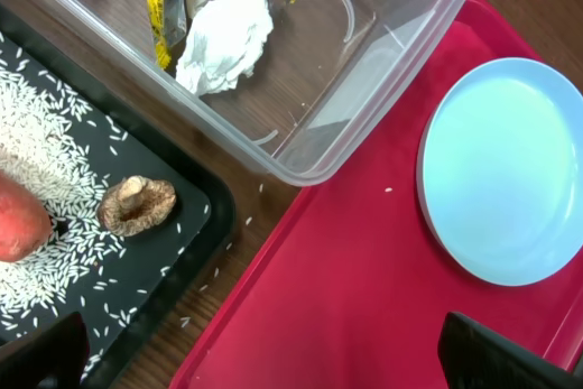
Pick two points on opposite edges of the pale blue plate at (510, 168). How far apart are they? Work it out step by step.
True span ≈ 18.8 cm
Opposite edges: (511, 58), (511, 285)
Span in pixels = 285 − 58 = 227 px
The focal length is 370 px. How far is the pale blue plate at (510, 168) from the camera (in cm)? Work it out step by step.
Distance from the camera = focal length × true span / span in pixels = 370 × 18.8 / 227 = 30.6 cm
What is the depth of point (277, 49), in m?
0.263
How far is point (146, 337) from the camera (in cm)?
23.6
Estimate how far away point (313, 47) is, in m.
0.270
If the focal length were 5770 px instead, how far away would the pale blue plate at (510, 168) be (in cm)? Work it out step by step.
Distance from the camera = focal length × true span / span in pixels = 5770 × 18.8 / 227 = 477.9 cm
